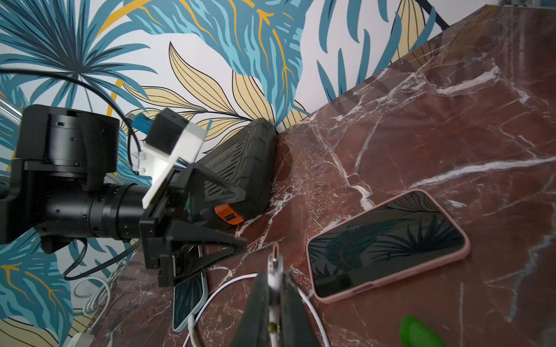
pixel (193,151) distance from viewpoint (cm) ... 19.0
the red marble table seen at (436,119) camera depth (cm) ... 27.1
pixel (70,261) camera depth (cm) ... 61.6
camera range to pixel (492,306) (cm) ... 14.1
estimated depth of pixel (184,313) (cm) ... 32.4
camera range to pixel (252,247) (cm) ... 33.8
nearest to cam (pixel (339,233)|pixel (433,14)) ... pixel (339,233)
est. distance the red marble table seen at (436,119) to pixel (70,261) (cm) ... 99.4
